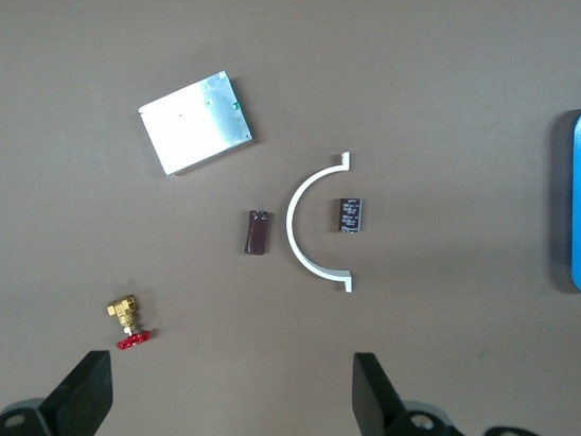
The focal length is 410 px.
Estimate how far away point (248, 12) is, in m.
0.579
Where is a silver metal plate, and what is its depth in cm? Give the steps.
Location: (194, 124)
Edge pixels: (153, 142), (238, 105)
Apparent size = √((238 - 153)² + (142 - 105)²) = 93 px
Real size ≈ 12.9 cm
Depth = focal length · real size / apparent size = 410 · 12.9 / 93 = 56.9 cm
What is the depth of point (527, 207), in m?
0.591
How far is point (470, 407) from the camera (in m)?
0.629
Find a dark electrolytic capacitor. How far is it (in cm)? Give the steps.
Location: (256, 244)
Edge pixels: (254, 253), (259, 210)
Apparent size = √((259 - 254)² + (253 - 210)²) = 43 px
Real size ≈ 6.3 cm
Depth = focal length · real size / apparent size = 410 · 6.3 / 43 = 60.1 cm
